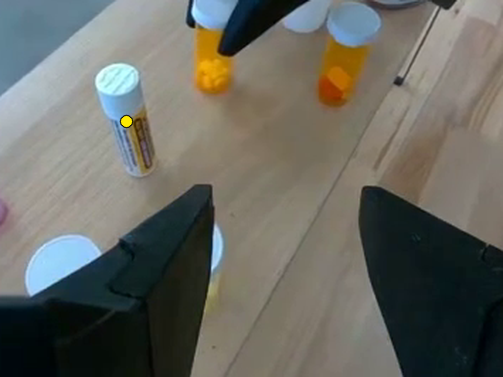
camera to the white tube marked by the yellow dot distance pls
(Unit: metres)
0.204 meters
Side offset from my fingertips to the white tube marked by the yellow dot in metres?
left by 0.067 meters
